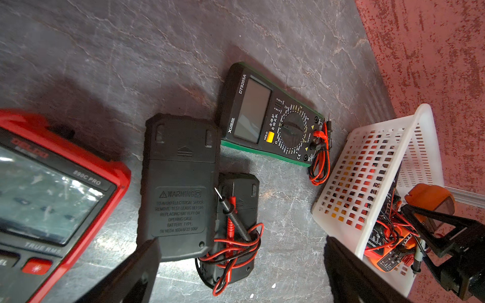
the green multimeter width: 7.9 centimetres
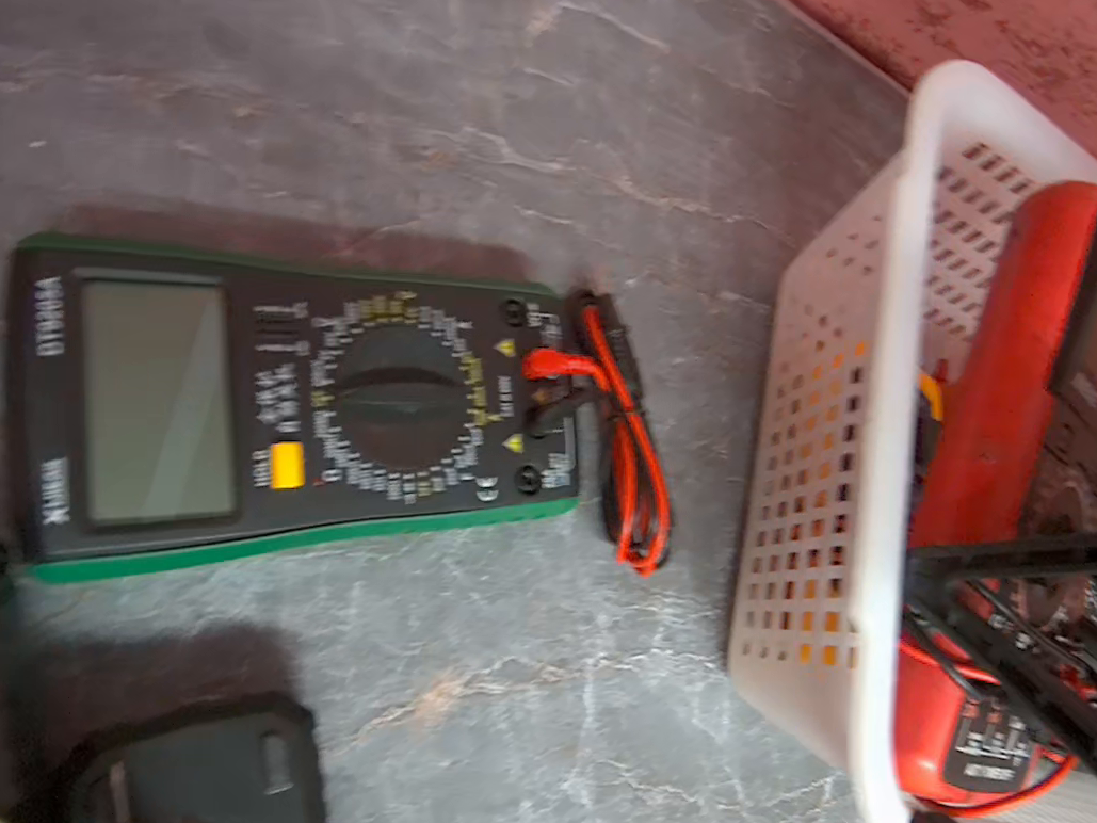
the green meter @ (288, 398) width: 7.8 centimetres
